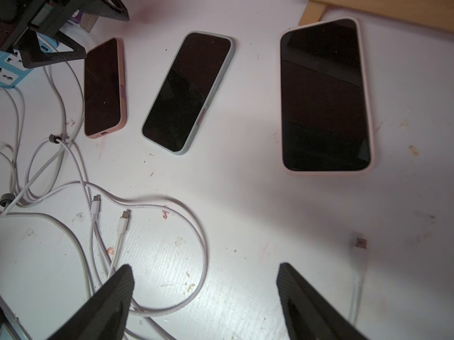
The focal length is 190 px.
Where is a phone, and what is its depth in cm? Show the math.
Pixel: (201, 61)
Edges: (161, 146), (214, 34)
Size in pixels = √((214 − 161)² + (146 − 34)²) = 124 px
Actual size ≈ 15.2 cm
Distance = focal length × actual size / size in pixels = 190 × 15.2 / 124 = 23.3 cm
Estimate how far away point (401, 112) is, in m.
0.17
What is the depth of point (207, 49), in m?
0.25
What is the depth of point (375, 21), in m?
0.19
